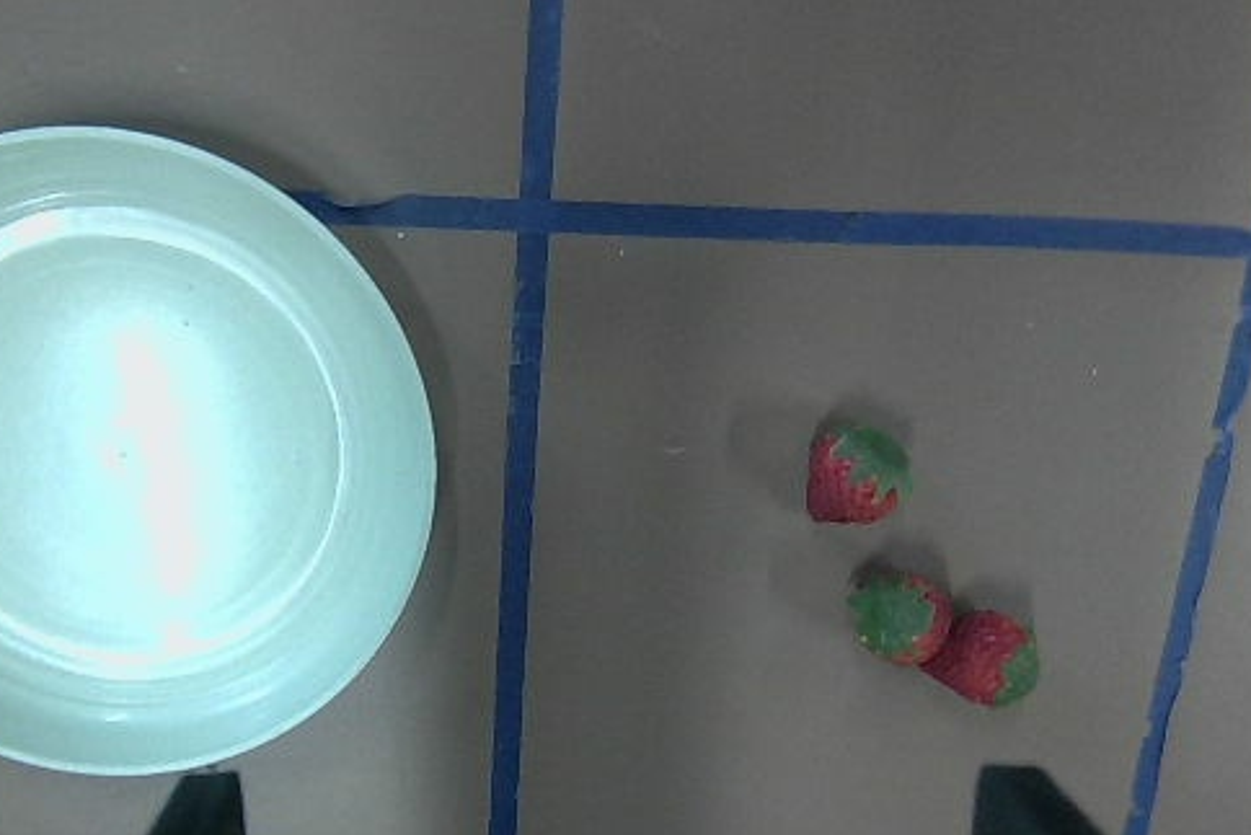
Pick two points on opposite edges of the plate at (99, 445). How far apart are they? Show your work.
Physical span ≈ 19.6 cm
Edge pixels: (96, 127), (96, 771)
Apparent span = 771 - 127 = 644 px
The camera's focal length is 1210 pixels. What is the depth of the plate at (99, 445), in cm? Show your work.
Depth = focal length · physical span / apparent span = 1210 · 19.6 / 644 = 36.8 cm
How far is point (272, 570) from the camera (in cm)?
38.9
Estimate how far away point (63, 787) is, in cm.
41.4
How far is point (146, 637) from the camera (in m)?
0.393
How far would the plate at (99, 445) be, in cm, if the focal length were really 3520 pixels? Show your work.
Depth = focal length · physical span / apparent span = 3520 · 19.6 / 644 = 107.1 cm
